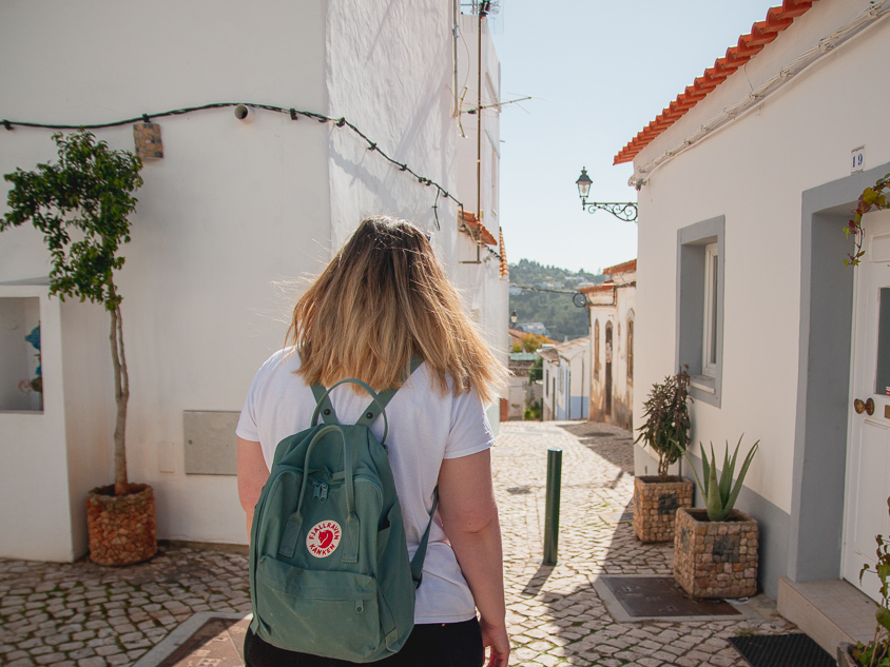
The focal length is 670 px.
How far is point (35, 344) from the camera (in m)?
5.133
